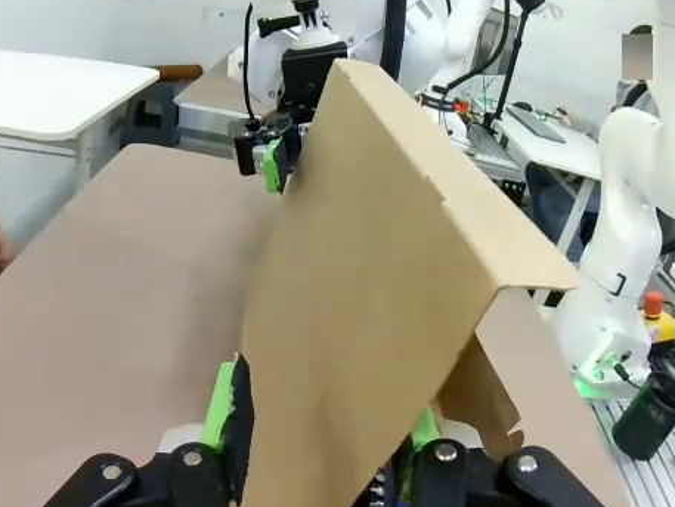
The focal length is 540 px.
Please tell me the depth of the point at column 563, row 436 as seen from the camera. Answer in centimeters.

approx. 45 centimeters

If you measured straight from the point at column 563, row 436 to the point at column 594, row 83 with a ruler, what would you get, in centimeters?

approx. 350 centimeters

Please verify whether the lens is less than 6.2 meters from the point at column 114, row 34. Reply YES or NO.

YES

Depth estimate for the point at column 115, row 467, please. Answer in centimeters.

approx. 10 centimeters

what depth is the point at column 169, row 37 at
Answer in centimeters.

approx. 288 centimeters

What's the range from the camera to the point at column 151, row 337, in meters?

approx. 0.44 meters

